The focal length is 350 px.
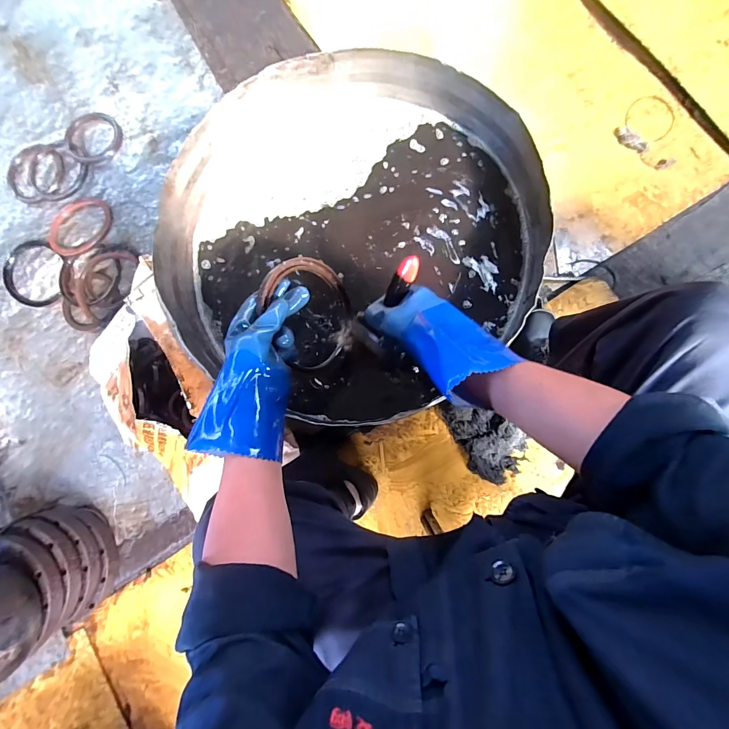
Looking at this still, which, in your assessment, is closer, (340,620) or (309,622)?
(309,622)

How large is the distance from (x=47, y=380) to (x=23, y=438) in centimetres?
14.3

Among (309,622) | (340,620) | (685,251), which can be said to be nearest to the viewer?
(309,622)

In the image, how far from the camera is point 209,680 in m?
0.243

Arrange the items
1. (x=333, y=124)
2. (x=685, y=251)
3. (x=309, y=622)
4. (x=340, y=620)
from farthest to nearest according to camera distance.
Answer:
(x=685, y=251) > (x=333, y=124) > (x=340, y=620) > (x=309, y=622)

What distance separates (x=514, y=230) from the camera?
0.547m

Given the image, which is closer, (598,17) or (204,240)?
(204,240)

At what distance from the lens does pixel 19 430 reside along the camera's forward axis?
0.819m

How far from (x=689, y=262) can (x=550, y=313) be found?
1.146 feet

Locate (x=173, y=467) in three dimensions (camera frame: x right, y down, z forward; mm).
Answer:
(-398, 214, 719)

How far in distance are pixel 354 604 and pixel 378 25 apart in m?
1.331

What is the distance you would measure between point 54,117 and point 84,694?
139.6 centimetres

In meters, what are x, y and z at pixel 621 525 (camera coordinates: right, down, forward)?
(0.168, 0.106, 0.226)

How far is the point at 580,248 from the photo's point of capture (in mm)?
820

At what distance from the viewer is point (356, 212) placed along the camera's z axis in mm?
570

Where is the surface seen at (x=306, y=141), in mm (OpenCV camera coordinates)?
(-95, -366, 567)

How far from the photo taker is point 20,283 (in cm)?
84.4

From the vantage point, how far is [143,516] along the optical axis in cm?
77.6

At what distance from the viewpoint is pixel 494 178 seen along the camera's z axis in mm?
559

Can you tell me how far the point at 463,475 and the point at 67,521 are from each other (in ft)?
2.832

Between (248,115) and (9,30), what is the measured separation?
1.002 meters

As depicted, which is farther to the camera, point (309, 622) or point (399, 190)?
point (399, 190)

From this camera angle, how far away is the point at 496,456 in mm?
771
